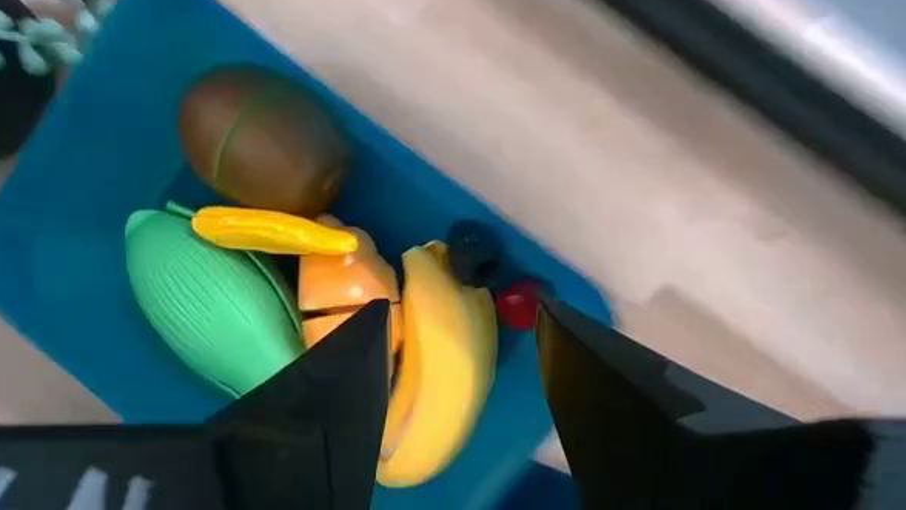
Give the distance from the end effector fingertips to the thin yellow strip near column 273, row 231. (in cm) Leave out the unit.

9.4

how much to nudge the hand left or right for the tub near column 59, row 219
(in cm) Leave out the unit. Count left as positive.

14.7

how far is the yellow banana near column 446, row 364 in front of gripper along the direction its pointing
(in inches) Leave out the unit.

2.3

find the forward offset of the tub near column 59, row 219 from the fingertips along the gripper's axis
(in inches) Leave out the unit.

3.1

